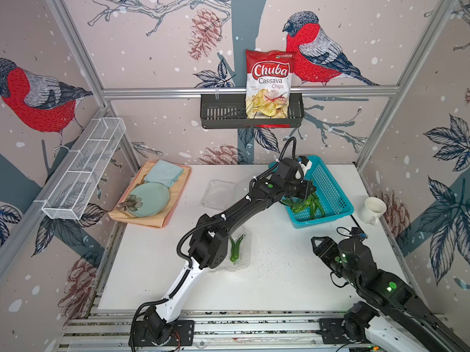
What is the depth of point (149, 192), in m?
1.105
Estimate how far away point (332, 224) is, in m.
1.001
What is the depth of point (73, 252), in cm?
81.0
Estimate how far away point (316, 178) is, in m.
1.128
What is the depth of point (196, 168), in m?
1.225
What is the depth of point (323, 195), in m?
1.086
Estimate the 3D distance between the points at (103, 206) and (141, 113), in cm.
43.4
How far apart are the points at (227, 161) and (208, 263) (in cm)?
72.7
